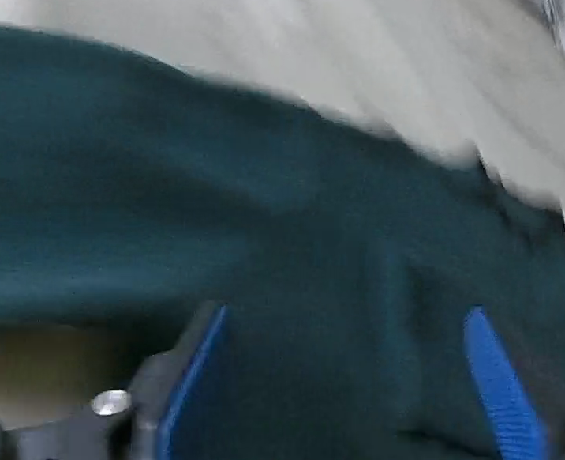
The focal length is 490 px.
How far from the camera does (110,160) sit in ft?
0.562

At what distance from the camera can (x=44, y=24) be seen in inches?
7.54

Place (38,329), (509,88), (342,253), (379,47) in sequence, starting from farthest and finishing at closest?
(509,88)
(379,47)
(342,253)
(38,329)

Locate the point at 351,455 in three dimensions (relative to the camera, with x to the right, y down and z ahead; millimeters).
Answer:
(24, 89, 173)

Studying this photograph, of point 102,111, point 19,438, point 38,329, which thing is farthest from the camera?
point 102,111

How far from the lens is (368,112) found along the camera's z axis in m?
0.326

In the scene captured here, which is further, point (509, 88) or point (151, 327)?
point (509, 88)

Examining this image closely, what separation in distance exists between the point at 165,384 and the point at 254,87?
0.203m

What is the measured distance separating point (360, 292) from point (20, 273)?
149 mm

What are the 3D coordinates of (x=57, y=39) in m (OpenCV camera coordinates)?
(-0.100, -0.079, 0.182)

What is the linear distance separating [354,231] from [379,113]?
0.130 metres

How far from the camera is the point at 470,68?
537 millimetres

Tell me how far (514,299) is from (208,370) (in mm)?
266

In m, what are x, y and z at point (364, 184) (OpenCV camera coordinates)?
(0.046, -0.025, 0.268)

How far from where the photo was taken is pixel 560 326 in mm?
321

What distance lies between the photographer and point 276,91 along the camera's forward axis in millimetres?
274

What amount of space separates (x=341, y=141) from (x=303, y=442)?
6.72 inches

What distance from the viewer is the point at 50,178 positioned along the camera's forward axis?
0.499ft

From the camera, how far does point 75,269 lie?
0.139 meters

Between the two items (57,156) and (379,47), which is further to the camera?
(379,47)

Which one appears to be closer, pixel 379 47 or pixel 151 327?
pixel 151 327

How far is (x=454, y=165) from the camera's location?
338mm

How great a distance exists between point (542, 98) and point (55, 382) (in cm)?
79.9
